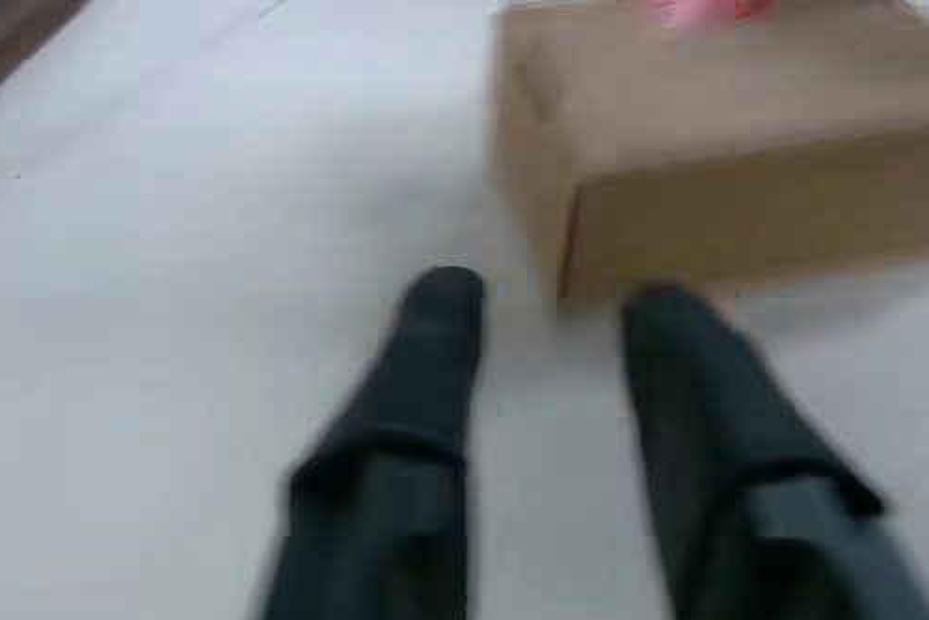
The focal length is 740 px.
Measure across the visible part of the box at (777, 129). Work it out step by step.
Actual span ≈ 8.9 cm
Edge pixels: (767, 10), (790, 277)
Span in pixels = √((790 − 767)² + (277 − 10)²) = 268 px
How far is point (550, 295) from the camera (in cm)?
22.9
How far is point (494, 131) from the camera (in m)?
0.265
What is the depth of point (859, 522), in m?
0.061
